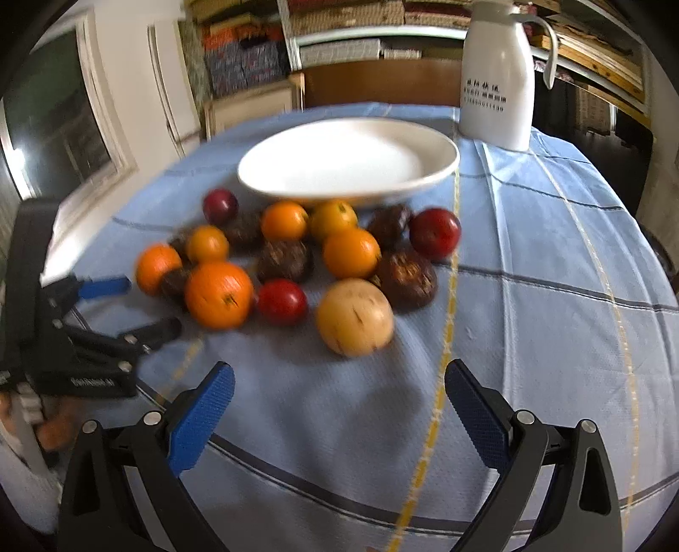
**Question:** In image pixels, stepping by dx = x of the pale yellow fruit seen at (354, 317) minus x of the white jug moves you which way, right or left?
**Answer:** left

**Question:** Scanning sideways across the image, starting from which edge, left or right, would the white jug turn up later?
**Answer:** left

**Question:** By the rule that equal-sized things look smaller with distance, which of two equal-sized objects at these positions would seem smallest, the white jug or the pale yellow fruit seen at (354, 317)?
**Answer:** the white jug

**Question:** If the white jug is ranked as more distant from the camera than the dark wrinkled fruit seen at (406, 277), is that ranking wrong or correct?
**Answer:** correct

